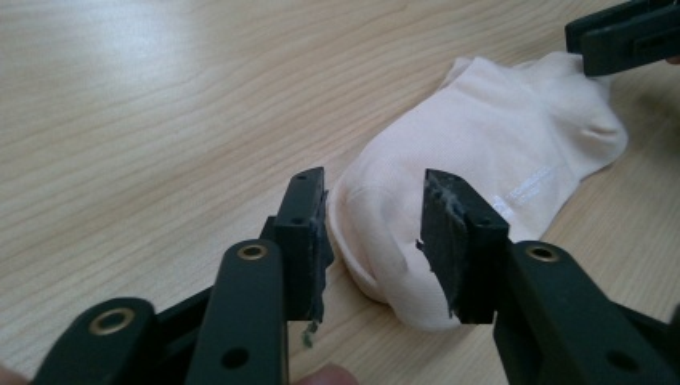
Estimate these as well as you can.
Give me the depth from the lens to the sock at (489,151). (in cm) Approximately 16.2 centimeters
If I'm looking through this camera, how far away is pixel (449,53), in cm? Approximately 22.9 centimeters
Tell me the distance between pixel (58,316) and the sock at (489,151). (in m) Approximately 0.176 meters
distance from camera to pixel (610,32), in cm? Approximately 17.5 centimeters
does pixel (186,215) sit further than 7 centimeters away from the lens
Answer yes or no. Yes
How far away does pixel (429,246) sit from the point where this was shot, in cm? Approximately 9.8 centimeters
